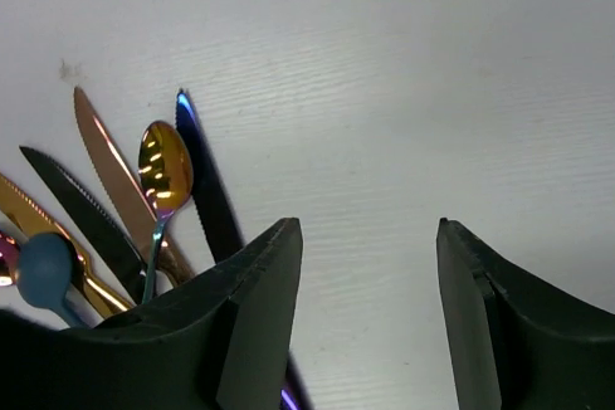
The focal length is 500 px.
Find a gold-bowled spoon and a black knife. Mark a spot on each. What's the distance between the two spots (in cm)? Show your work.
Gold-bowled spoon: at (166, 167), depth ≈ 26.9 cm
Black knife: at (79, 210), depth ≈ 28.9 cm
Offset across the image ≈ 6.5 cm
Depth offset = 28.9 - 26.9 = 2.0 cm
Straight-line distance = sqrt(offset across the image^2 + depth offset^2) = sqrt(6.5^2 + 2.0^2) = 6.8 cm
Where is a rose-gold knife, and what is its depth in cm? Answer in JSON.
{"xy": [110, 154], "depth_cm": 28.8}
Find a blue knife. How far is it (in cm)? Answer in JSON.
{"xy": [208, 191], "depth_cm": 27.8}
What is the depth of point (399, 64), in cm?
26.6
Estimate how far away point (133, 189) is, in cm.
28.5
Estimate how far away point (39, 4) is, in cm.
29.5
